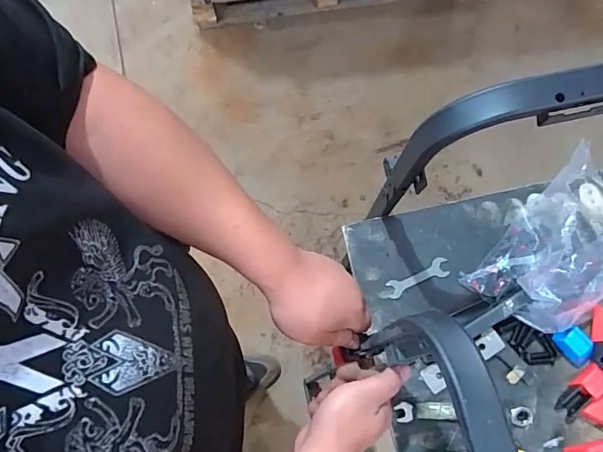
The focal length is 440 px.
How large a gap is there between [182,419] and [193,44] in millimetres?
1774

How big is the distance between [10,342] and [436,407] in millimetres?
492

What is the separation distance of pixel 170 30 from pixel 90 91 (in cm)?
170.7

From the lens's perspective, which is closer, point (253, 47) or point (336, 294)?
point (336, 294)

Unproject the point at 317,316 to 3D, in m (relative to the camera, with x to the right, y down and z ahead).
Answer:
(0.016, 0.087, 0.411)

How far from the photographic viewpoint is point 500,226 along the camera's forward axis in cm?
65.1

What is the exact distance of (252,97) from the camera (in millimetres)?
1682

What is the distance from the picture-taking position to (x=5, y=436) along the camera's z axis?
0.724 feet

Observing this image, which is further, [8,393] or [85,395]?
[85,395]

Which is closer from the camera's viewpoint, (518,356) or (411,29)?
(518,356)

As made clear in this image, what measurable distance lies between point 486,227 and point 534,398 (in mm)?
252

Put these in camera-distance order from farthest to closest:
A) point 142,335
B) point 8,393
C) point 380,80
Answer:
point 380,80 > point 142,335 > point 8,393

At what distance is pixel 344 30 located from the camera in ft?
6.049

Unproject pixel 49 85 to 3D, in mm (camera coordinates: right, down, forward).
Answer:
(-169, -93, 320)

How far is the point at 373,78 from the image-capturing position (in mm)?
1673

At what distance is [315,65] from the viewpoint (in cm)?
175.6

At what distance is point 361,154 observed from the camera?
1.598 metres

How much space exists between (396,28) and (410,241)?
1.444 m

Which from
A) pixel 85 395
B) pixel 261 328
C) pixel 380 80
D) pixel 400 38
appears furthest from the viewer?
pixel 400 38

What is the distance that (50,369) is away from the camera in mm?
252

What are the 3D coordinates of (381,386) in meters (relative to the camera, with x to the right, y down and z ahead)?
(0.078, 0.157, 0.414)

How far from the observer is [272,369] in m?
1.298

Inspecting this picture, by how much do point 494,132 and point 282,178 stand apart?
2.477 feet
